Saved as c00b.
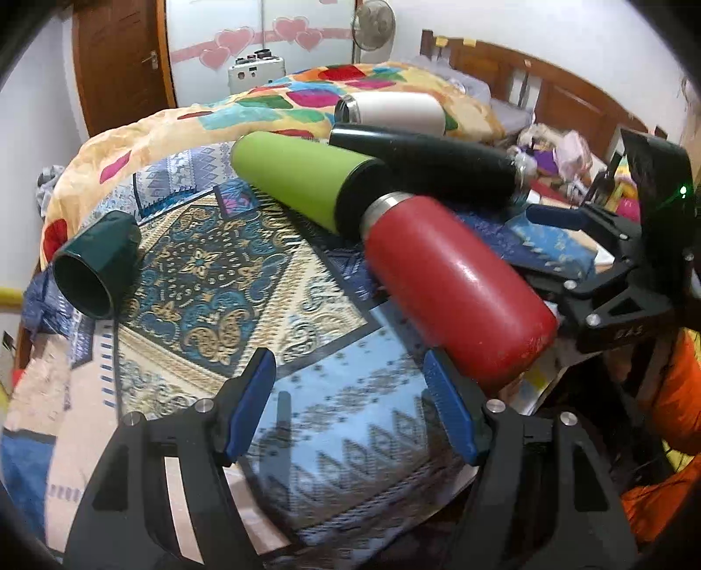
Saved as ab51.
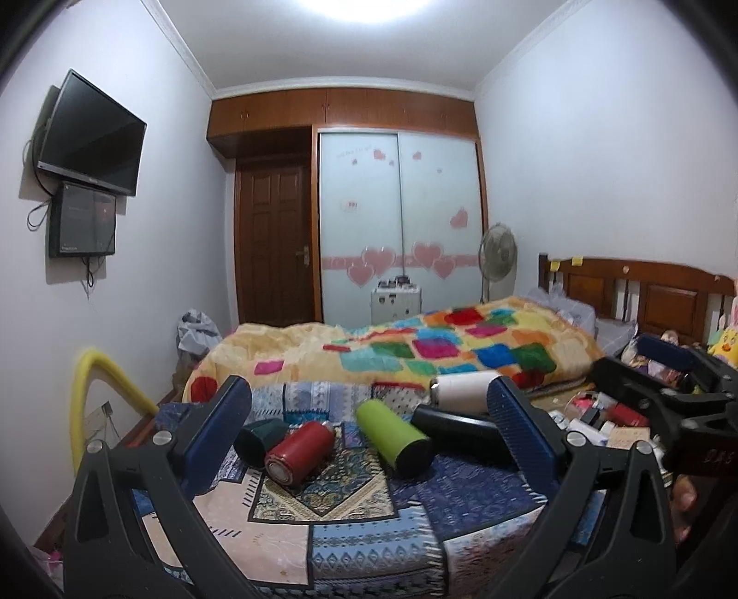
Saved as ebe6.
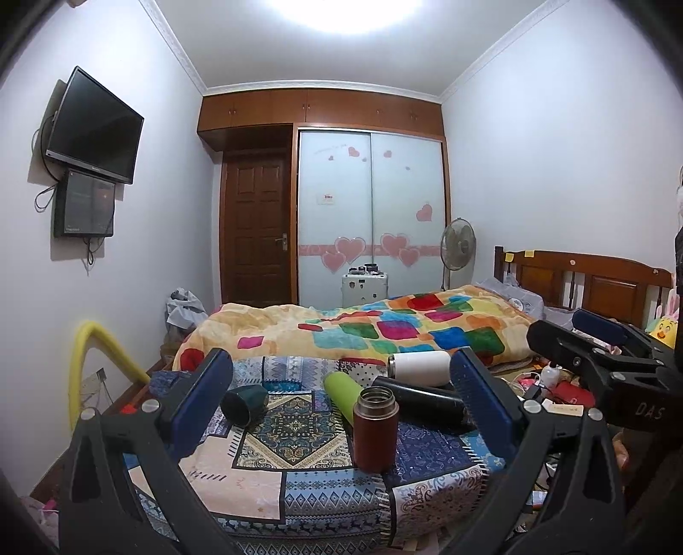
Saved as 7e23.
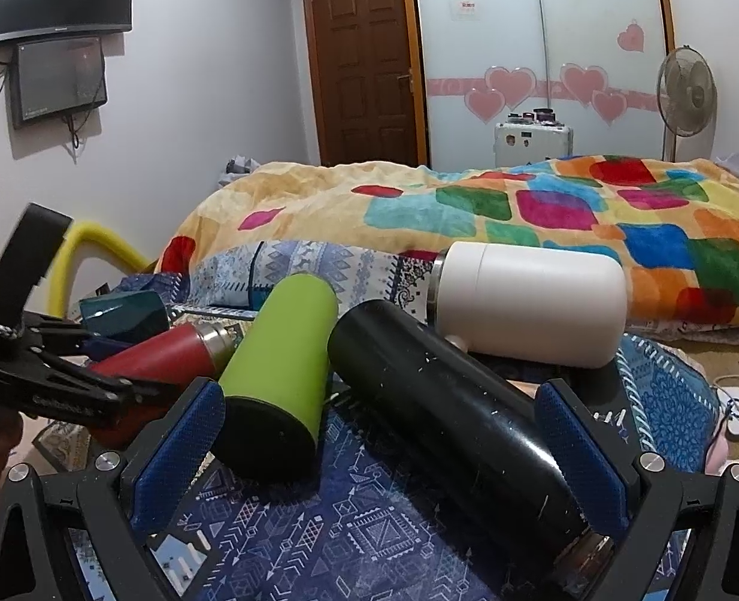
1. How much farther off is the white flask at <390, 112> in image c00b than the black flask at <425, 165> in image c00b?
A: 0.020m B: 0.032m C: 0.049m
C
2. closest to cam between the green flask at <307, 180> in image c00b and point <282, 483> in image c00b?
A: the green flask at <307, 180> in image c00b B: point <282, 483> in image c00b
B
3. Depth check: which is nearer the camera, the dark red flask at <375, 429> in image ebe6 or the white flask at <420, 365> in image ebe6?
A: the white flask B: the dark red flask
B
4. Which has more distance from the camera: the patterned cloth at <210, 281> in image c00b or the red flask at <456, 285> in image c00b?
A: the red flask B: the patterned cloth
B
